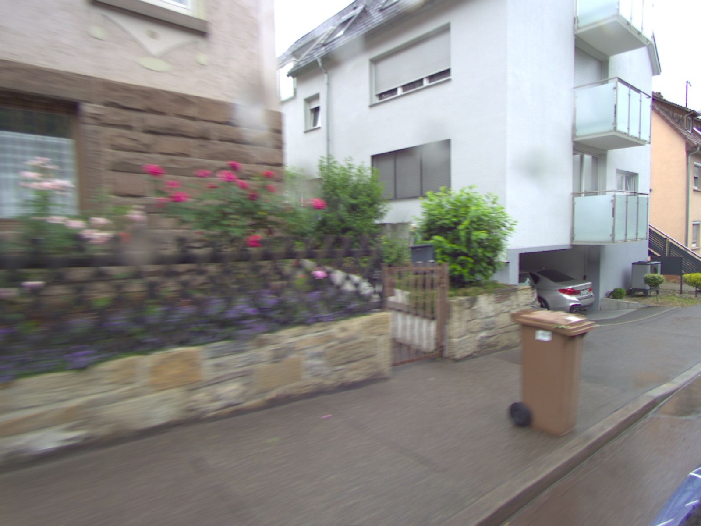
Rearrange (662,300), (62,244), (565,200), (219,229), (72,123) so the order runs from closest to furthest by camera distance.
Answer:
(62,244), (219,229), (72,123), (565,200), (662,300)

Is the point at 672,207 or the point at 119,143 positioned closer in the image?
the point at 119,143

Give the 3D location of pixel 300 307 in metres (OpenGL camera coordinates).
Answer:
(-0.45, -0.39, -3.97)

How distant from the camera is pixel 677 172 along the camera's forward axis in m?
20.1

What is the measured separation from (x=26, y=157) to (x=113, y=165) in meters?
0.75

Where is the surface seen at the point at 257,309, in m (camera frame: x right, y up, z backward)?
(-0.79, -0.38, -3.69)

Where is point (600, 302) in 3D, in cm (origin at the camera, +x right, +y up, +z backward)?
(780, -118, -1353)

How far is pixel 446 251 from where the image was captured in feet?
20.0

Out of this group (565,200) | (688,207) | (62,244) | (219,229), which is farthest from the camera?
(688,207)

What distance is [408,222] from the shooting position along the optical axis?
788 centimetres

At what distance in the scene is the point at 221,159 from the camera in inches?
211

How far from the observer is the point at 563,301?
12321 millimetres

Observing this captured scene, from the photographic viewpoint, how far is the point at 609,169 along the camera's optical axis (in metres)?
13.4

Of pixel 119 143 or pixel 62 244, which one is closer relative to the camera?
pixel 62 244

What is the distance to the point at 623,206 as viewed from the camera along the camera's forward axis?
11.3 metres

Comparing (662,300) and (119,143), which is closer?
(119,143)

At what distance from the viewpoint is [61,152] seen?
4.47 metres

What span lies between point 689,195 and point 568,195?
1287 centimetres

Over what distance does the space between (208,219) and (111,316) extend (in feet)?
4.70

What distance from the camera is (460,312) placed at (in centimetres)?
540

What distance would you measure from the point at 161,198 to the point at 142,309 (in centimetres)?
132

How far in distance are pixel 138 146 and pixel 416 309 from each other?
3.88 metres

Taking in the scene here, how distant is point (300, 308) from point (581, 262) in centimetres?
1308
